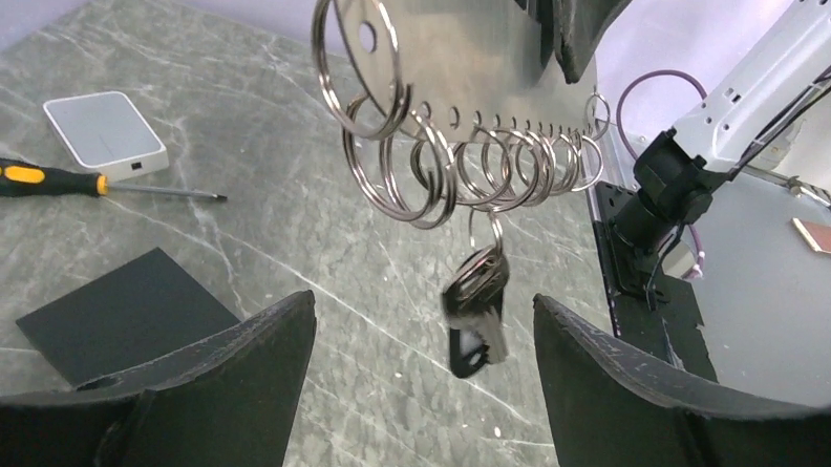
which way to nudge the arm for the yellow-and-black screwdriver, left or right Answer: Left
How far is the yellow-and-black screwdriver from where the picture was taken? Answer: 370 millimetres
